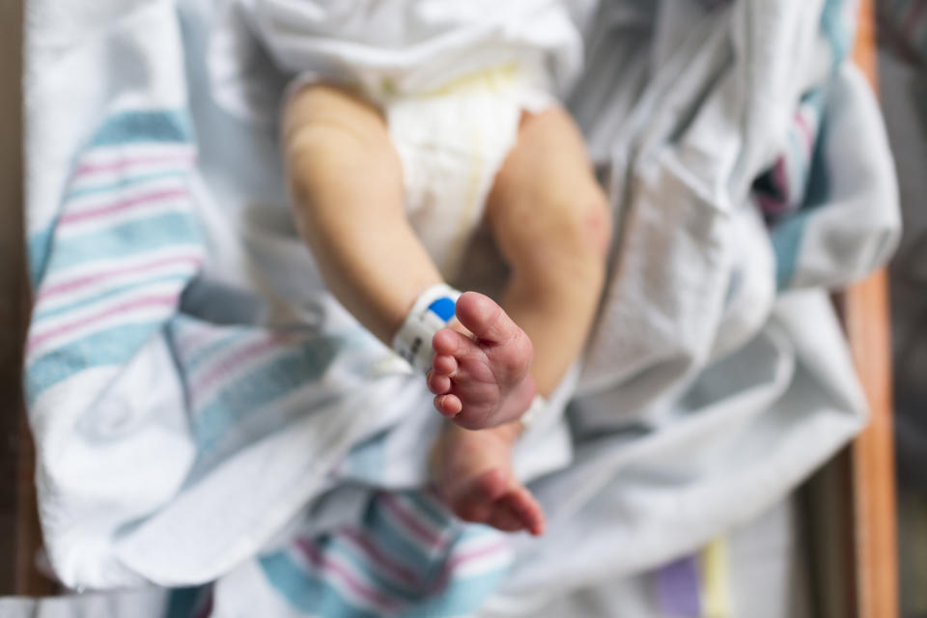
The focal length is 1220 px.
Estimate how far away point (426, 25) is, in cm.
61.6
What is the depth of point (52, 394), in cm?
56.3
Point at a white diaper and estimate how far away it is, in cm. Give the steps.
Pixel: (458, 154)
Edge pixels: (423, 244), (489, 70)
Apparent span = √((489 - 423)² + (244 - 70)²) = 186 px
True span ≈ 9.4 cm
Distance = focal length · true span / apparent span = 1220 · 9.4 / 186 = 61.7 cm
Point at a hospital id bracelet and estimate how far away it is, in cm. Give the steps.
Pixel: (425, 324)
Edge pixels: (407, 361), (446, 285)
Apparent span = √((446 - 407)² + (361 - 285)²) = 85 px
True span ≈ 3.5 cm
Distance = focal length · true span / apparent span = 1220 · 3.5 / 85 = 50.2 cm
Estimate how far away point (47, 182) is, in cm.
60.3
